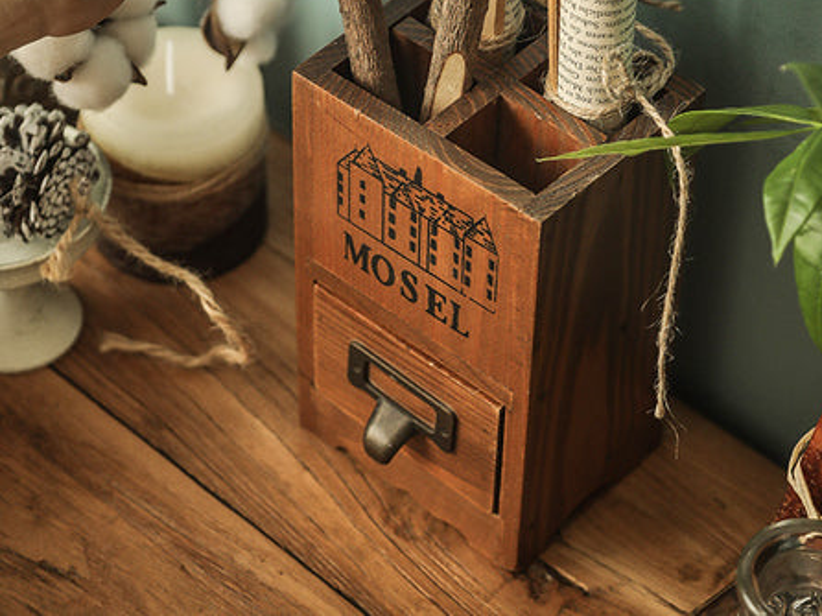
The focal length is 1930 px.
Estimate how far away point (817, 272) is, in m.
0.467
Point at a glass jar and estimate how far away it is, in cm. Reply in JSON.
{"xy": [795, 568], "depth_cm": 54.4}
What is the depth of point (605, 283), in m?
0.575
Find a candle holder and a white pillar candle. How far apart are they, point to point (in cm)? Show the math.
Candle holder: pixel (187, 157), depth ~ 67.5 cm
White pillar candle: pixel (183, 113), depth ~ 69.7 cm
Gap across the image ~ 1.6 cm
Depth gap = 69.7 - 67.5 = 2.2 cm
Distance = sqrt(gap across the image**2 + depth gap**2) = sqrt(1.6**2 + 2.2**2) = 2.7 cm
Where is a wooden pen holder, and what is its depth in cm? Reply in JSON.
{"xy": [476, 286], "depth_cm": 56.1}
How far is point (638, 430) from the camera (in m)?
0.642
